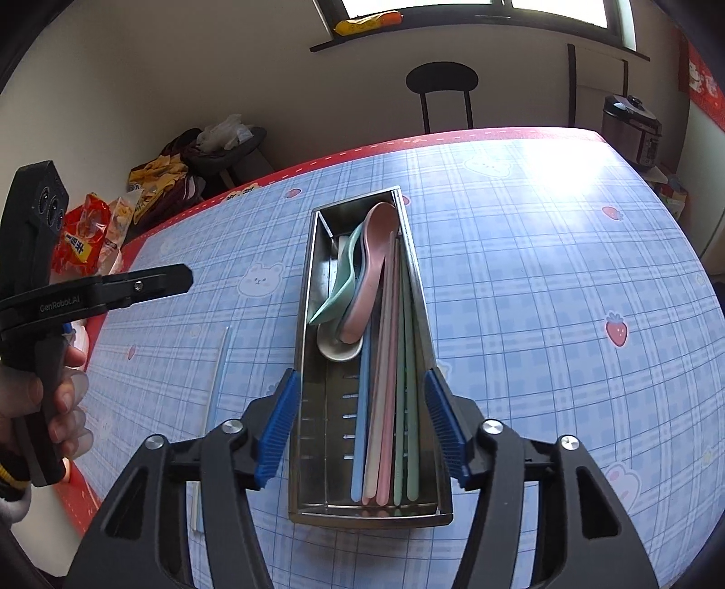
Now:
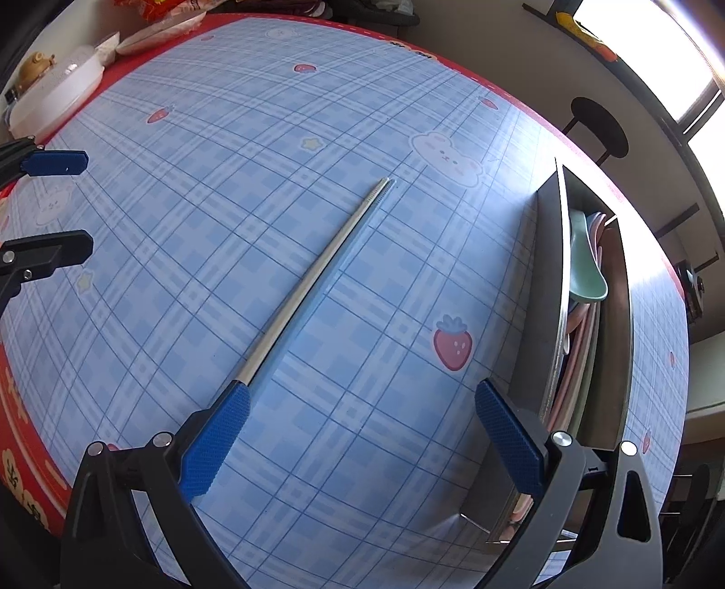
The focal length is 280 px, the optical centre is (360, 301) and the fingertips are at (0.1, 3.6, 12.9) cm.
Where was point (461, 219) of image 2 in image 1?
[269, 320]
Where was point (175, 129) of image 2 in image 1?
[142, 358]
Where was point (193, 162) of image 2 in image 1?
[156, 373]
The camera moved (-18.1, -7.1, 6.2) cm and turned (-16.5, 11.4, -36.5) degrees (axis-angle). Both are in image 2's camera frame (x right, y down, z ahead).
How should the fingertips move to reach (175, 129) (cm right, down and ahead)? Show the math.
Match in image 1: (142, 358)
Lens distortion: too large to triangulate
Depth by eye ≈ 16.9 cm
Right of the camera ≈ -16.2 cm
Down from the camera ≈ -15.1 cm
Offset = (right, down, depth) - fingertips = (-16.2, -15.1, 16.9) - (0.1, 3.6, 12.9) = (-16.3, -18.7, 4.0) cm
If I closed now, would that point be between the fingertips? no
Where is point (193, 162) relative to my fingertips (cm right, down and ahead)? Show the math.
Match in image 1: (156, 373)
Lens distortion: too large to triangulate
Depth by eye ≈ 15.9 cm
Right of the camera ≈ -12.2 cm
Down from the camera ≈ -10.1 cm
Offset = (right, down, depth) - fingertips = (-12.2, -10.1, 15.9) - (0.1, 3.6, 12.9) = (-12.3, -13.7, 3.0) cm
If I closed now, would that point be between the fingertips? no
